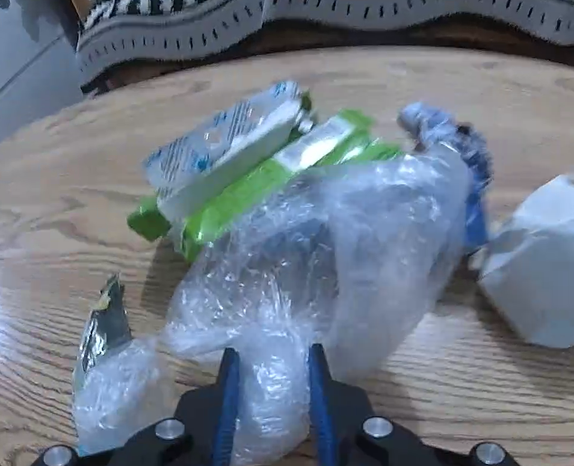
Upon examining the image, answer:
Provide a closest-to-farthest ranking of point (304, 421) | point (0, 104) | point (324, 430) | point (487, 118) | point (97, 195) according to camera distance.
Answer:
point (324, 430), point (304, 421), point (487, 118), point (97, 195), point (0, 104)

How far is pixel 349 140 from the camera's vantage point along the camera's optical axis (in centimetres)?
17.4

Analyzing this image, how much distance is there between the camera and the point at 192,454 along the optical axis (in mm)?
67

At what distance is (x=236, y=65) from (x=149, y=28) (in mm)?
594

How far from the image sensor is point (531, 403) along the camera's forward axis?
0.110 meters

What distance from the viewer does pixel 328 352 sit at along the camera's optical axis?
114 millimetres

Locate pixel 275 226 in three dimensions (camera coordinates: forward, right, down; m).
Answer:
(0.125, -0.004, -0.002)

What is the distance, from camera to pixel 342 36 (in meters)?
0.704

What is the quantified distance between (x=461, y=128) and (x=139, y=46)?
863 mm

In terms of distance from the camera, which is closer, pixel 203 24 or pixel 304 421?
pixel 304 421

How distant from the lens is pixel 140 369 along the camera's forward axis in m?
0.115

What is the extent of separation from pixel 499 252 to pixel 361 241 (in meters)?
0.061

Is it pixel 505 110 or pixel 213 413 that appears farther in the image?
pixel 505 110

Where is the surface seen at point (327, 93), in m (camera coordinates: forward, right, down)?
(0.266, 0.031, -0.107)

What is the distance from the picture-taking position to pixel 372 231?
0.369ft

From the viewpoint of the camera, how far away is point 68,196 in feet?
0.881

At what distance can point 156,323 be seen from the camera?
6.77 inches

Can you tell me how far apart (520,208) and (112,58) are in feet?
3.246

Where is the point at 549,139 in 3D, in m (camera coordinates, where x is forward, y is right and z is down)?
(0.193, 0.173, -0.066)

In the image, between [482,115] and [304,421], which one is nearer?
[304,421]

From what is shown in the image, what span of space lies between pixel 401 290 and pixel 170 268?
0.127m

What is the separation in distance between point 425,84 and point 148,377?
10.34 inches

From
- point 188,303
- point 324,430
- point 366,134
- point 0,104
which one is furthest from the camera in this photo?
point 0,104
